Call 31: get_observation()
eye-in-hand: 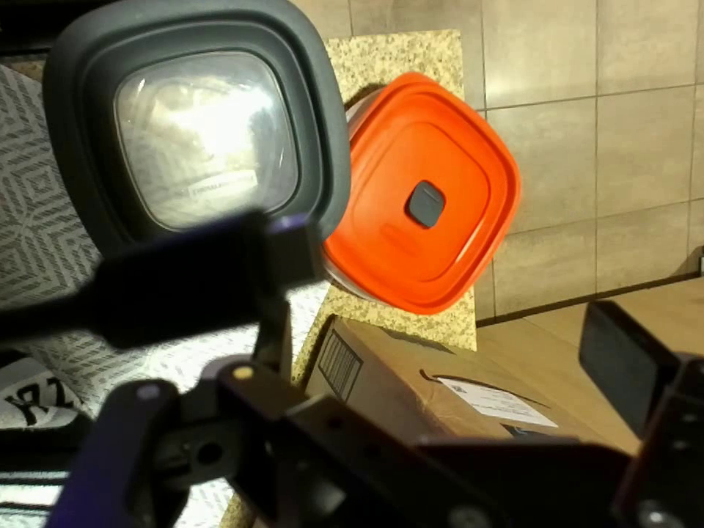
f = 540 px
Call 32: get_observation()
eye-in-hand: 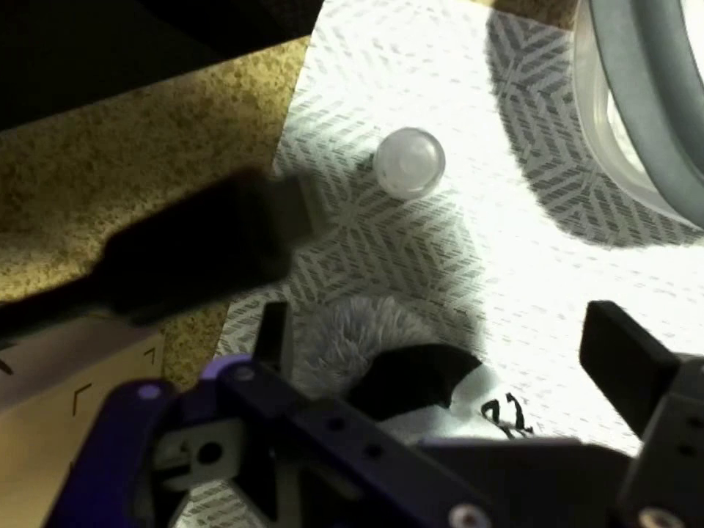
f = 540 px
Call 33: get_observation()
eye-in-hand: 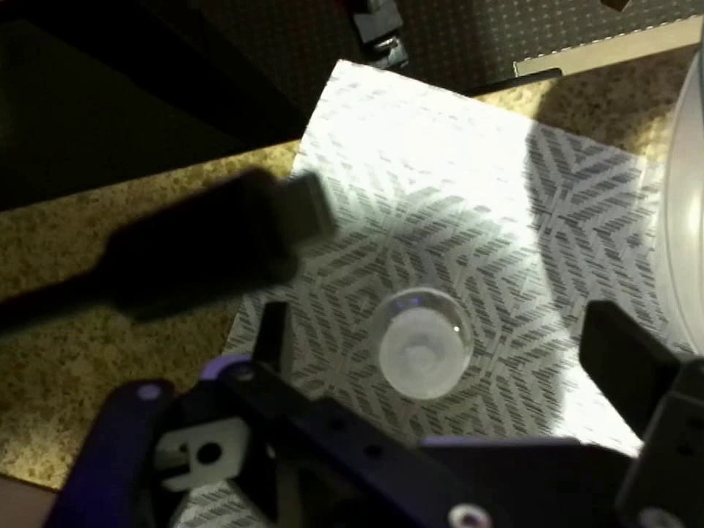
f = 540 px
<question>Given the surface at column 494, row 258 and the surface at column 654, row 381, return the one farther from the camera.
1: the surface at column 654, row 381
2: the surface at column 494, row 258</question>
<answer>2</answer>
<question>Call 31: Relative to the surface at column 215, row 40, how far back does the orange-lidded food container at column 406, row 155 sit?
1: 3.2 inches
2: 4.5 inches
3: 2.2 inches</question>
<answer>1</answer>
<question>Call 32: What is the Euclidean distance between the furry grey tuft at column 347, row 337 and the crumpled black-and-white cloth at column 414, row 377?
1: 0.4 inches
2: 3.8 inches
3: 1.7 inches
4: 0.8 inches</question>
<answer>3</answer>
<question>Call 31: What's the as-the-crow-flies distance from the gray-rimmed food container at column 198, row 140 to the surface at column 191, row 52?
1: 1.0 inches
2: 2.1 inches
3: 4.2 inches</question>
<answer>2</answer>
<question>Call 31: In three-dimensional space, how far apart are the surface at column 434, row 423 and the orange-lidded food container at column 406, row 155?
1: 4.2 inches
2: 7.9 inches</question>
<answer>2</answer>
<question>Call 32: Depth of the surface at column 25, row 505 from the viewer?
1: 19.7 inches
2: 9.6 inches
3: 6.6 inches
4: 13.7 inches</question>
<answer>2</answer>
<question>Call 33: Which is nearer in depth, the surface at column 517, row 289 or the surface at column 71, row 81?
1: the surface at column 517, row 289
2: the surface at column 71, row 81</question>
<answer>1</answer>
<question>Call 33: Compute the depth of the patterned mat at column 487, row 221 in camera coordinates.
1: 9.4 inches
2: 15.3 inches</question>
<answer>1</answer>
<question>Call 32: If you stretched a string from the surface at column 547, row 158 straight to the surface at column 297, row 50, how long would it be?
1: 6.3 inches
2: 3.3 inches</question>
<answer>1</answer>
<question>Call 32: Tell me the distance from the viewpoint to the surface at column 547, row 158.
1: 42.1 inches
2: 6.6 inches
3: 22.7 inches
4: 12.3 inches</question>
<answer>4</answer>
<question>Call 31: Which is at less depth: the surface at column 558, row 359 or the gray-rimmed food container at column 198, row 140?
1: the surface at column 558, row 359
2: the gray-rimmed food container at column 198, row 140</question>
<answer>2</answer>
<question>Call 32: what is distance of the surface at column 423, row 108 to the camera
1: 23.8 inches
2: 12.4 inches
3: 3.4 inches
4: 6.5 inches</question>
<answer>2</answer>
